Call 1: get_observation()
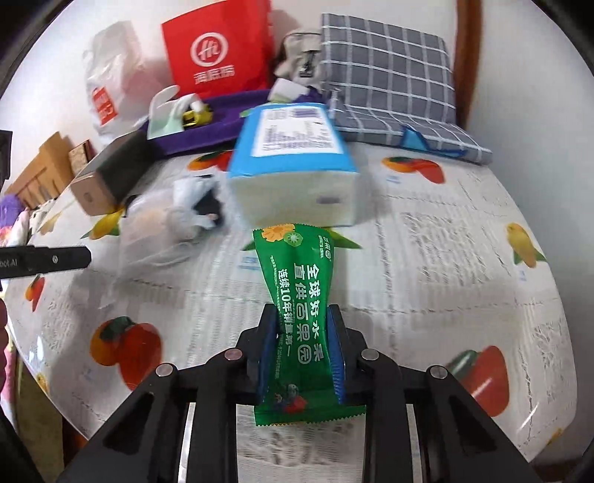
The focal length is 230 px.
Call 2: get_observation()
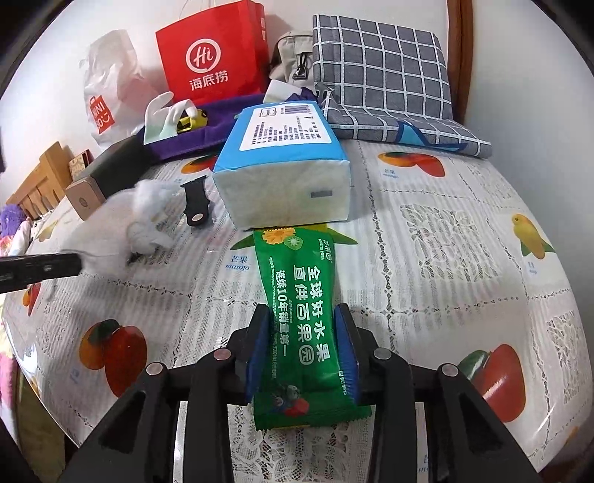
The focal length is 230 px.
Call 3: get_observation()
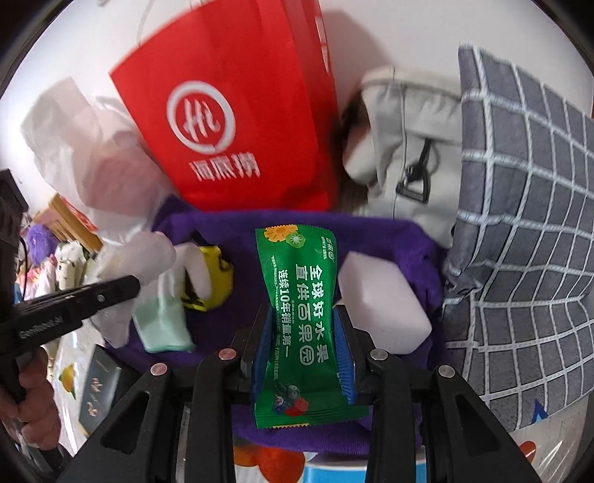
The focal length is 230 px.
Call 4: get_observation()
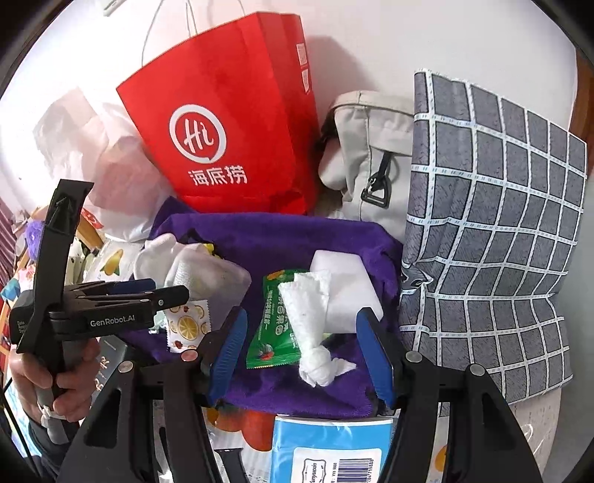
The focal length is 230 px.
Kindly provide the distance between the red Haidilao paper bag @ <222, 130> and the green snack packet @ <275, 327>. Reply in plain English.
As the crow flies, the red Haidilao paper bag @ <222, 130> to the green snack packet @ <275, 327> is 8.4 inches.
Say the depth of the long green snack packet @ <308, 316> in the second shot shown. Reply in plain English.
The depth of the long green snack packet @ <308, 316> in the second shot shown is 4.6 inches.
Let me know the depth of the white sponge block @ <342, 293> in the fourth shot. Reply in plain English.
The camera is separated from the white sponge block @ <342, 293> in the fourth shot by 7.2 inches.
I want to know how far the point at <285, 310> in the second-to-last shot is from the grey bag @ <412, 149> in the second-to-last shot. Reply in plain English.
The point at <285, 310> in the second-to-last shot and the grey bag @ <412, 149> in the second-to-last shot sit about 6.9 inches from each other.
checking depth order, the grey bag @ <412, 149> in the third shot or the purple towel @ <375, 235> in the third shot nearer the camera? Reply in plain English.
Looking at the grey bag @ <412, 149> in the third shot and the purple towel @ <375, 235> in the third shot, the camera sits closer to the grey bag.
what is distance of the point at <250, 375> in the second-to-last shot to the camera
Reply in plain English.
Seen from the camera, the point at <250, 375> in the second-to-last shot lies at a depth of 2.7 inches.
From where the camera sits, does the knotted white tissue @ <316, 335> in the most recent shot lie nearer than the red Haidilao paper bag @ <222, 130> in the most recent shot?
Yes.
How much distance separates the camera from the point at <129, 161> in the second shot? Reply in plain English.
Along the camera's viewing axis, the point at <129, 161> in the second shot is 9.4 inches out.
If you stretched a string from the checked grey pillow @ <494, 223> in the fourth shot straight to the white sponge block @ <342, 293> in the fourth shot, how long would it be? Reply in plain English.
The estimated distance from the white sponge block @ <342, 293> in the fourth shot to the checked grey pillow @ <494, 223> in the fourth shot is 6.2 inches.
